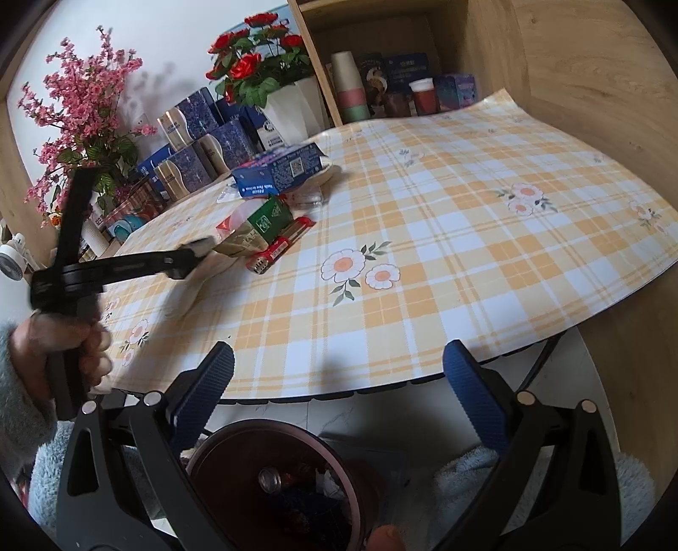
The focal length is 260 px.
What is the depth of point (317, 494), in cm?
29.6
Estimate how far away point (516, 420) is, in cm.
5.6
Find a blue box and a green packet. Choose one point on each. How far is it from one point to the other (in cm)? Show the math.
Blue box: pixel (276, 171), depth: about 26.4 cm
Green packet: pixel (259, 230), depth: about 24.8 cm
Offset in the image plane: about 6.9 cm
Depth offset = 26.4 - 24.8 = 1.6 cm
Total distance = sqrt(offset in the image plane^2 + depth offset^2) = sqrt(6.9^2 + 1.6^2) = 7.1 cm
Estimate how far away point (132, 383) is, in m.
0.188
